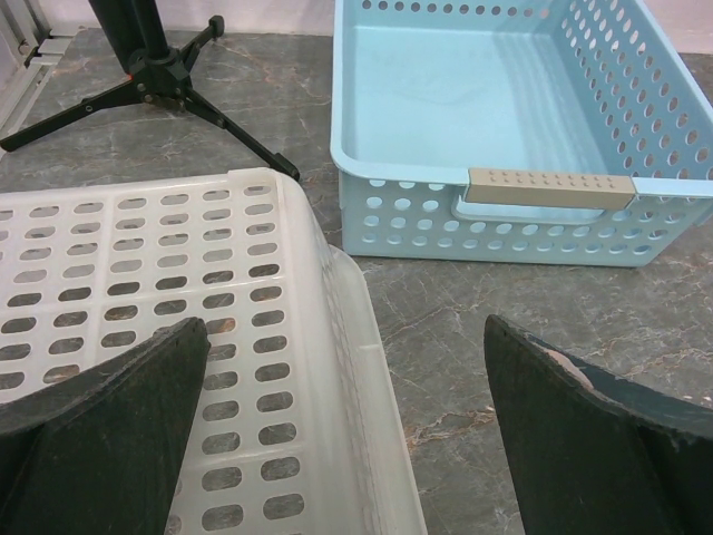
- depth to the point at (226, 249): 16.7 centimetres.
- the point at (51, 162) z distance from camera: 32.9 centimetres.
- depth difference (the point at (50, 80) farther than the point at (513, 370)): 25.8 centimetres.
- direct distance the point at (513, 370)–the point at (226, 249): 10.1 centimetres.
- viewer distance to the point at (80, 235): 16.8 centimetres.
